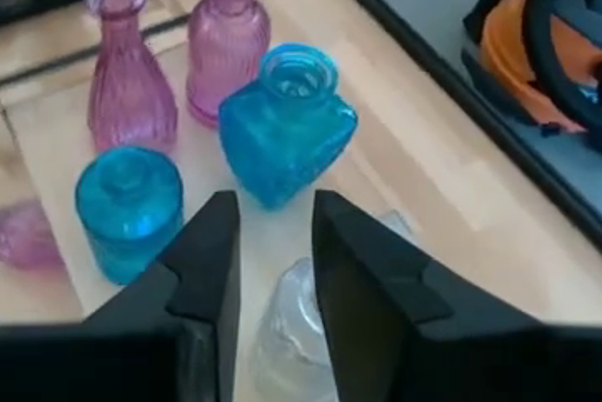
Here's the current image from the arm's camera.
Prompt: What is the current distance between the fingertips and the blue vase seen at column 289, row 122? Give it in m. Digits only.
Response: 0.216

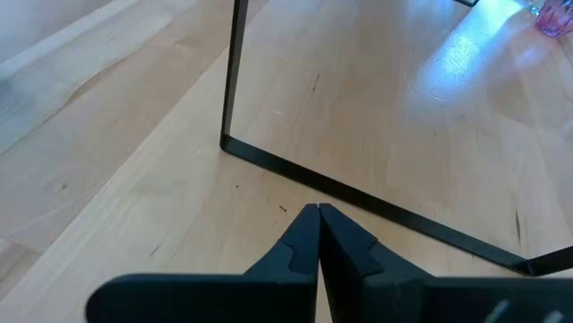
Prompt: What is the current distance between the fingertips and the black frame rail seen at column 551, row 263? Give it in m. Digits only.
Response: 0.168

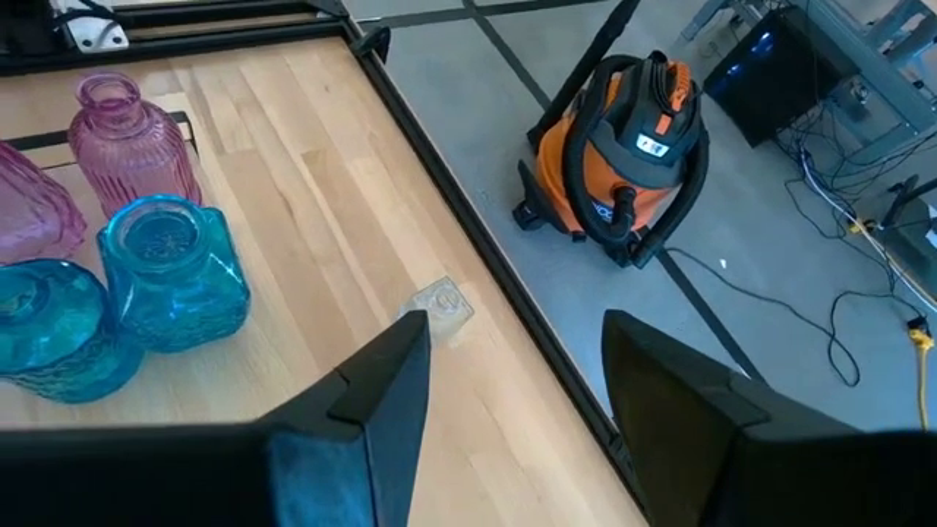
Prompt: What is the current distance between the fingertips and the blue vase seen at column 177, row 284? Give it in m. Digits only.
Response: 0.221

